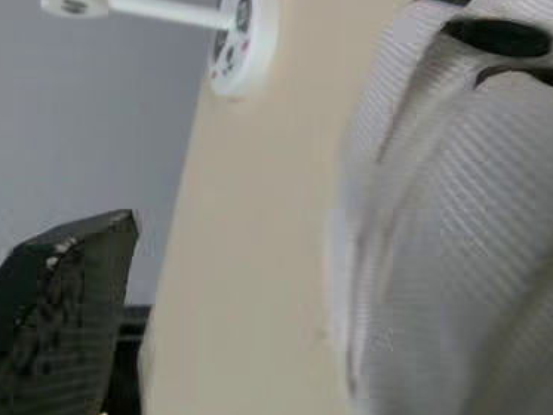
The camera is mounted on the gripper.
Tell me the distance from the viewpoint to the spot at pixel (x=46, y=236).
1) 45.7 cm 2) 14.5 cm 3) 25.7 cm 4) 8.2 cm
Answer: 4
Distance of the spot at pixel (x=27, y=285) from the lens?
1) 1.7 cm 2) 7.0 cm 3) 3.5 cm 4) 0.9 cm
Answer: 2
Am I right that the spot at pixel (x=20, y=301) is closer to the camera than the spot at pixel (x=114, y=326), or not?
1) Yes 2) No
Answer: 1
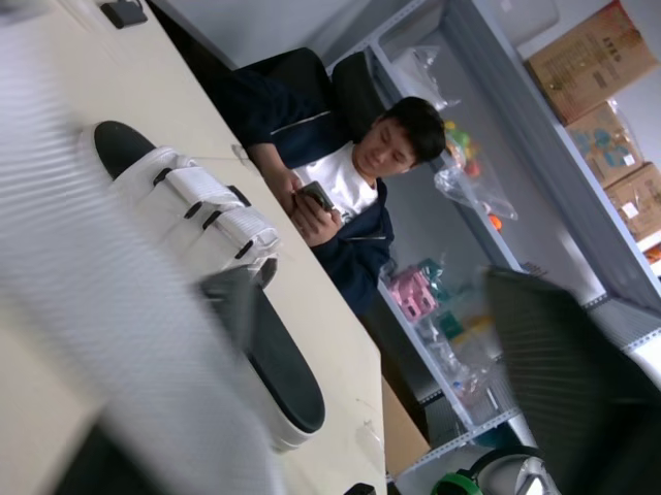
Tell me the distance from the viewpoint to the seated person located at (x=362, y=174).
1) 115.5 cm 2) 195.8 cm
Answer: 1
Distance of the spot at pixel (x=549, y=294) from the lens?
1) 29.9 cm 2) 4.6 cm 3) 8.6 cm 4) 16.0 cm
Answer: 3
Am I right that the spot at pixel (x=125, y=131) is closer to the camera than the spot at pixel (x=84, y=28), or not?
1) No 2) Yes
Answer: 2
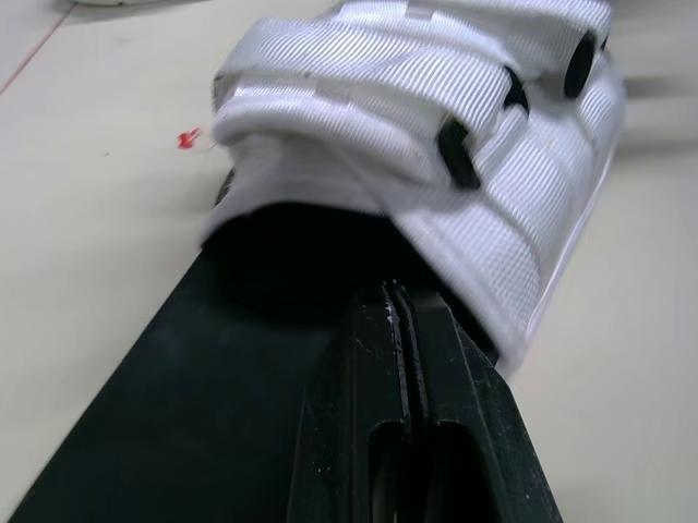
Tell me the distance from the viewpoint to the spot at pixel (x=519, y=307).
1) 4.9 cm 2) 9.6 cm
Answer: 2
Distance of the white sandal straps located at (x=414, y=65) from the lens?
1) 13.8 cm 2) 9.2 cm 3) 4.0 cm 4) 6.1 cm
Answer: 2
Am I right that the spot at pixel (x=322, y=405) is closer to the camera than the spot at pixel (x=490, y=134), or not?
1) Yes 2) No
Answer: 1
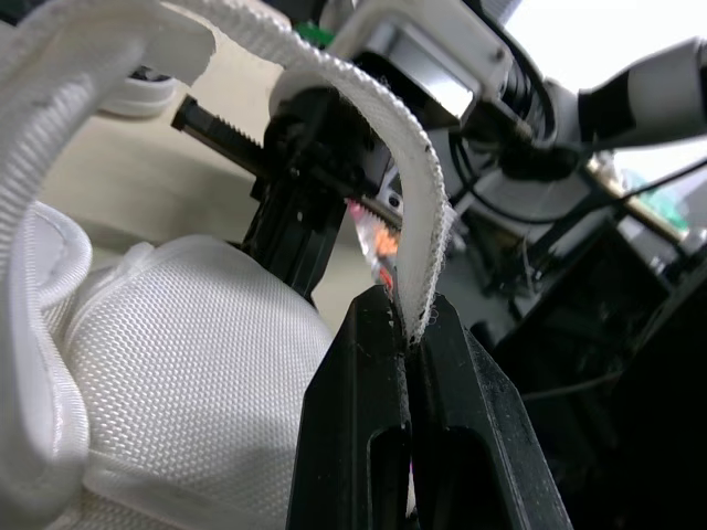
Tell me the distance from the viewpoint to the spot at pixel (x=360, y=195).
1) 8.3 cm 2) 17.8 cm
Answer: 2
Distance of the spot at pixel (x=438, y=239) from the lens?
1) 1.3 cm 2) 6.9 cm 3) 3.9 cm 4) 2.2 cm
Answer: 2
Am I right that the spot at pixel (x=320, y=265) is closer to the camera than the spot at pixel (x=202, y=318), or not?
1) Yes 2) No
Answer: 2
